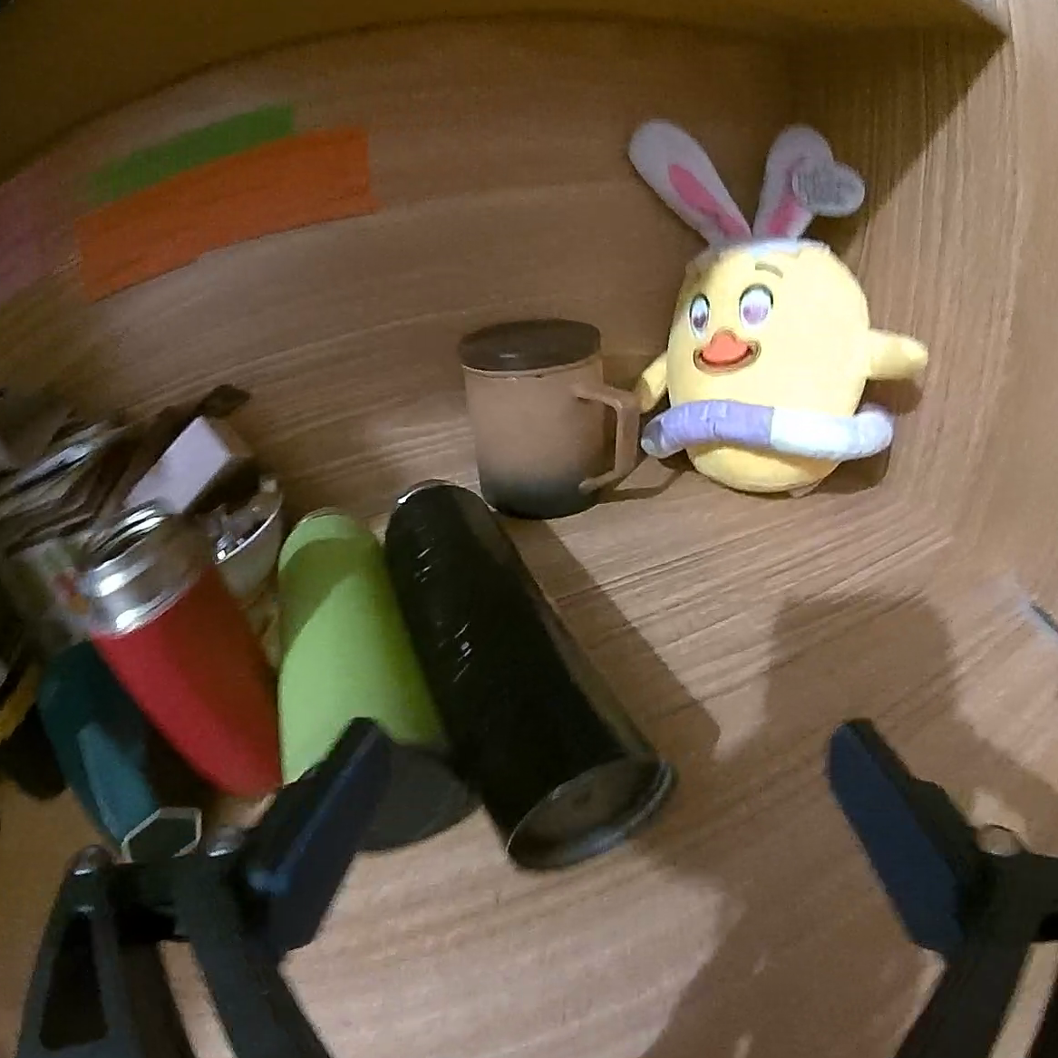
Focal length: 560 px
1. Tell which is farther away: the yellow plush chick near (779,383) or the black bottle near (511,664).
The yellow plush chick
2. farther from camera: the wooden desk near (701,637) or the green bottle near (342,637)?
The wooden desk
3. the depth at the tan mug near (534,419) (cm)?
31.8 cm
